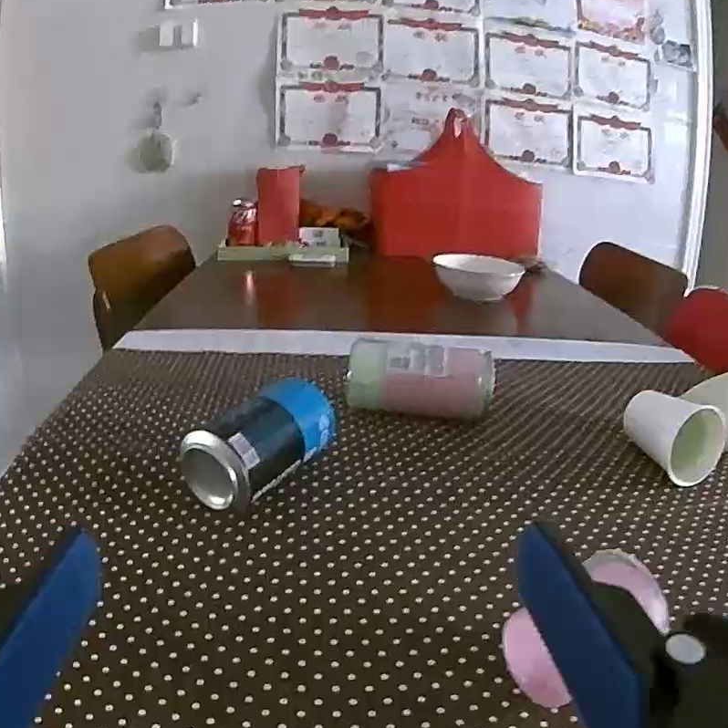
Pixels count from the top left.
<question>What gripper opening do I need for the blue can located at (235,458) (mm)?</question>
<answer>62 millimetres</answer>
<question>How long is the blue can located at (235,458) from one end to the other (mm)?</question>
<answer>127 millimetres</answer>
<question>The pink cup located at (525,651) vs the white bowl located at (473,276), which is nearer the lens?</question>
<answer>the pink cup</answer>
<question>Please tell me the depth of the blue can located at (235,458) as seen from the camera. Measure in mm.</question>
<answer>370 millimetres</answer>
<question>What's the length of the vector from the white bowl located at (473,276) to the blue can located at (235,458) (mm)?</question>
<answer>710 millimetres</answer>
